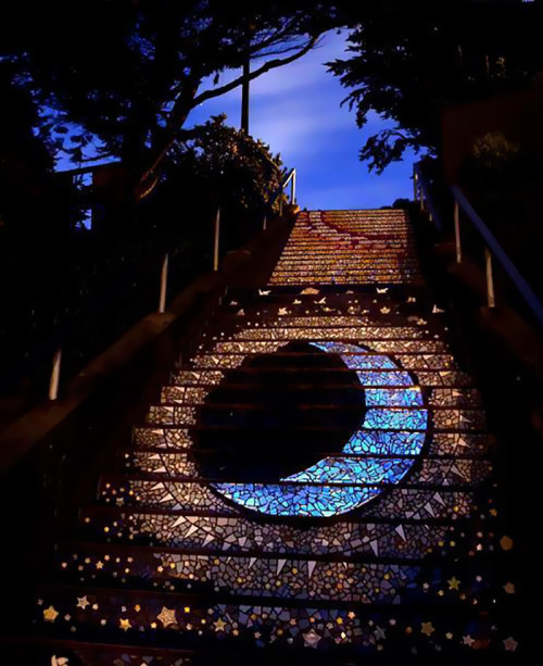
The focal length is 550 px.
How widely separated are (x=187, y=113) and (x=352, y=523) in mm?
9170

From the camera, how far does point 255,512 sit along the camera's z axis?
10.8 feet

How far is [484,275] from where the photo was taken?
192 inches

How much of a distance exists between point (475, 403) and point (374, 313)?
5.13 ft

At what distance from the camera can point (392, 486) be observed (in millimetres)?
3314

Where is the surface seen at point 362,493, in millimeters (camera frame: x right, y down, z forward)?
(552, 979, 3357)

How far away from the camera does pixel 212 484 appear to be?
3426mm

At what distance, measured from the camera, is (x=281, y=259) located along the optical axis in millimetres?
7895

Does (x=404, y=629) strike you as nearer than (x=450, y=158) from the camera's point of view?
Yes

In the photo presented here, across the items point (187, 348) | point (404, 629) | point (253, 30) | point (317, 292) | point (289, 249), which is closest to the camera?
point (404, 629)

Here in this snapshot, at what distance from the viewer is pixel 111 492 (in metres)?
3.38

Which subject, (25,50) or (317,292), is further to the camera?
(25,50)

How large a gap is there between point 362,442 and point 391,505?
1.90 ft

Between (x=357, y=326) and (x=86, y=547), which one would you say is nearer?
(x=86, y=547)

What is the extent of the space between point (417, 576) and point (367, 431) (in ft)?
3.44

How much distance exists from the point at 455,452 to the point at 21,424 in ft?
8.44

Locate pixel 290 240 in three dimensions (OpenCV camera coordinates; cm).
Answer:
(31, -150, 896)

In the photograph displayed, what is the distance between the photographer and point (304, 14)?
40.9 feet

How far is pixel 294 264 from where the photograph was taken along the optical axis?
7664 millimetres

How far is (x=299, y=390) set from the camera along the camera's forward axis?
13.5 ft

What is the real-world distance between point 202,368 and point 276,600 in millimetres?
2045

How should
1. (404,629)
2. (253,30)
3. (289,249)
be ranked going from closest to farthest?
(404,629), (289,249), (253,30)

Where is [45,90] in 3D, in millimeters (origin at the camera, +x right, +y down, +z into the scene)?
(-3969, -4245, 9664)
